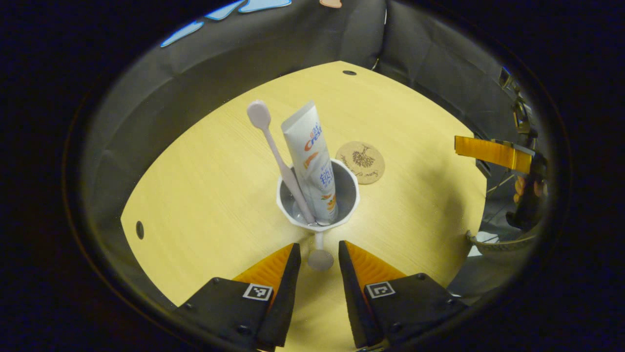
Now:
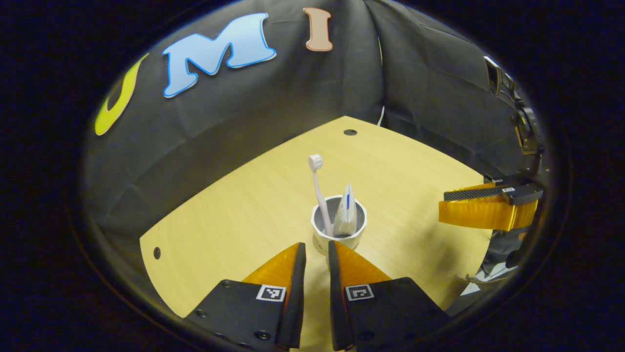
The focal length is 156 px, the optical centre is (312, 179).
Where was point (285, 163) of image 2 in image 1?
[285, 94]
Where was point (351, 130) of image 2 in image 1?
[350, 71]
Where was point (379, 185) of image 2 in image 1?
[388, 119]
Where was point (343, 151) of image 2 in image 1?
[342, 88]
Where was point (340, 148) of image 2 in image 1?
[339, 85]
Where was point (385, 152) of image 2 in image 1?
[387, 94]
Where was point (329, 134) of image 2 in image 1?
[327, 72]
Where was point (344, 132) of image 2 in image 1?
[343, 71]
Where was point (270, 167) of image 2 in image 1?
[268, 98]
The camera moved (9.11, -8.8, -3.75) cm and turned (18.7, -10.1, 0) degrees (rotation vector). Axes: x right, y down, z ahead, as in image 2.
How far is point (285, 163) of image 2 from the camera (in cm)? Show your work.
Match in image 1: (285, 94)
Lens distortion: too large to triangulate
Estimated depth ≈ 54.7 cm
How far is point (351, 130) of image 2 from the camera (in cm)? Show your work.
Match in image 1: (350, 71)
Lens distortion: too large to triangulate
Estimated depth ≈ 67.2 cm
